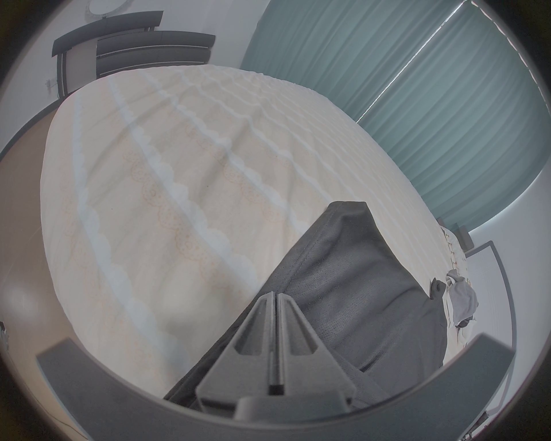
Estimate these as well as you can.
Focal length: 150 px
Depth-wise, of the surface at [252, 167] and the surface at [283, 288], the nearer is the surface at [283, 288].
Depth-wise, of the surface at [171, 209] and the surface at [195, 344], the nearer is the surface at [195, 344].
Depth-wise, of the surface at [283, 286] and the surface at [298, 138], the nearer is the surface at [283, 286].
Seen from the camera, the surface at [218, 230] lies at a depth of 0.12 metres.
